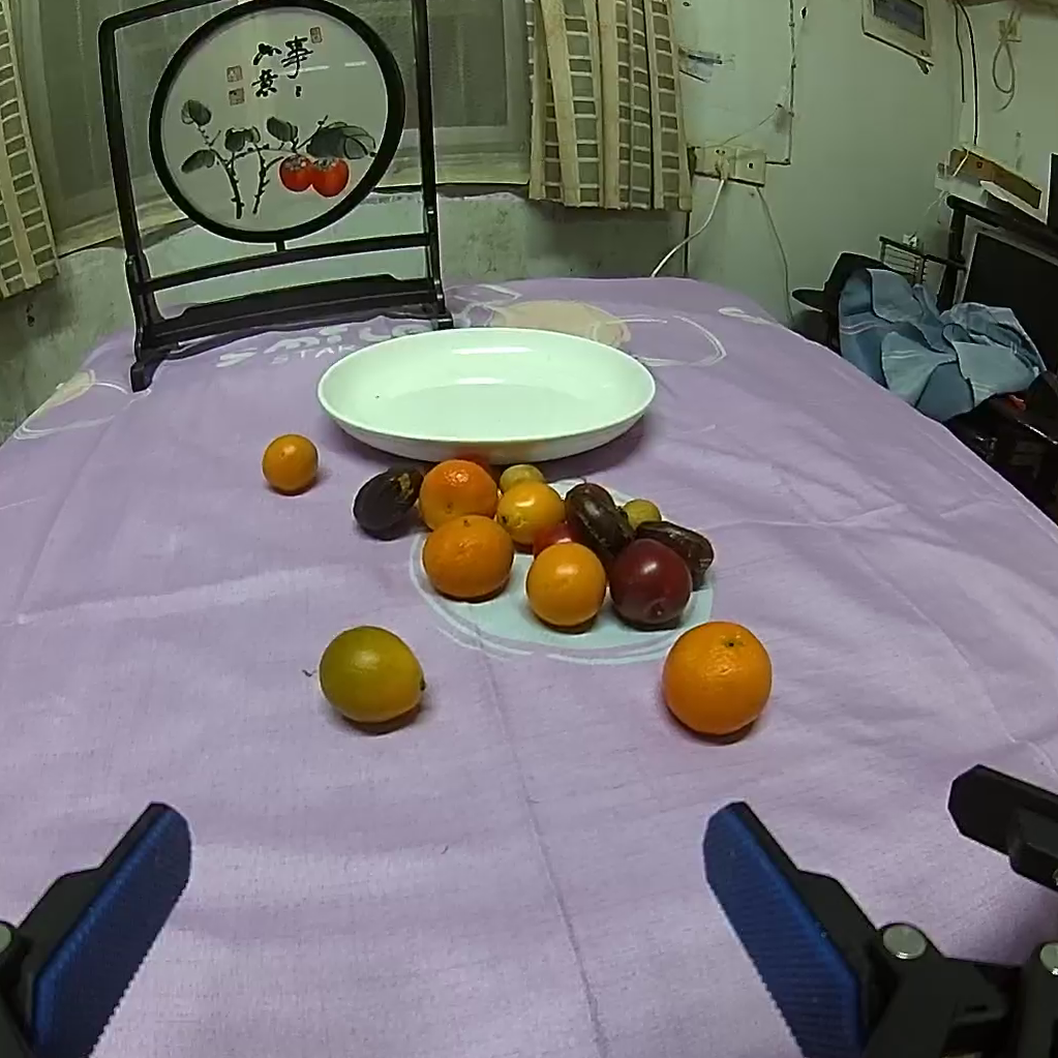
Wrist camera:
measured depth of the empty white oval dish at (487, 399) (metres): 0.488
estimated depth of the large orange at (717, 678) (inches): 8.8
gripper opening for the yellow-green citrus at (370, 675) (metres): 0.038
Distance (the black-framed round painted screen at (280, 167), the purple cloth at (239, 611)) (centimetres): 53.9
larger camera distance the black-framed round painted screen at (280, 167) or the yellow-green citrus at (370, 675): black-framed round painted screen
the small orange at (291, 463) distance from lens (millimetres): 385
